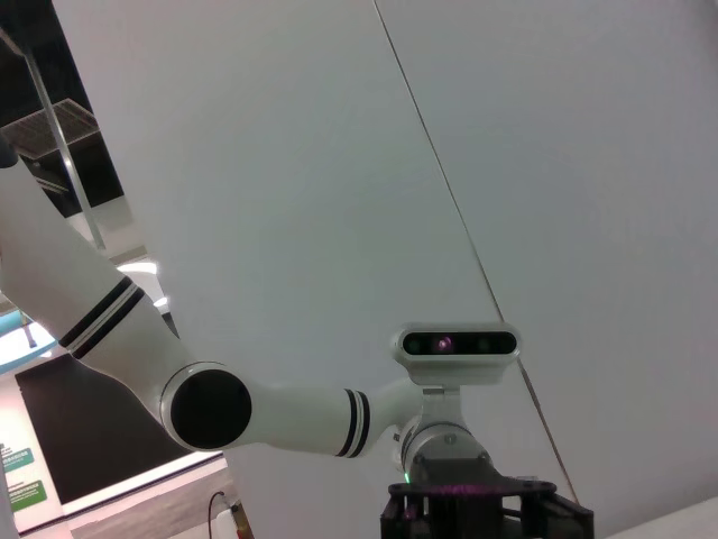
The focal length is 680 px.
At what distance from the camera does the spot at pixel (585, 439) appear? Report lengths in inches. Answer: 31.6
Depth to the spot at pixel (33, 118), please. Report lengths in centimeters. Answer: 584.0
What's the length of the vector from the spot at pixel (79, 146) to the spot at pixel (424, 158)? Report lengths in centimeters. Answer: 627.4
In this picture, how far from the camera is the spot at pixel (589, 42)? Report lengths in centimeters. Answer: 81.2
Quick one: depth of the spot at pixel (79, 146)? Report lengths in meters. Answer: 6.383
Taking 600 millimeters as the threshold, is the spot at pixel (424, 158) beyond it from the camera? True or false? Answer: True.
